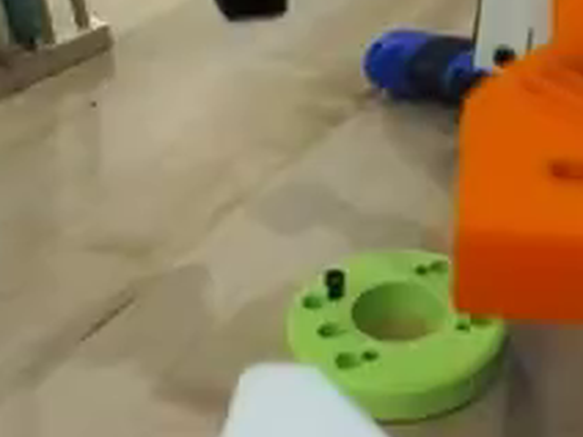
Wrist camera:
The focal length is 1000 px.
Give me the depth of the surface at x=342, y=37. 0.669m
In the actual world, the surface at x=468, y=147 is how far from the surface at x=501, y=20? 0.131m
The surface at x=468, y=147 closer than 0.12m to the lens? no
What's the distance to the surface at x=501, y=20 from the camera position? 0.297m
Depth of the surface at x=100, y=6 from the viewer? 0.723m
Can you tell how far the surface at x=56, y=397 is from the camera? 0.414m
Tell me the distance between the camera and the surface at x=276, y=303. 0.450m
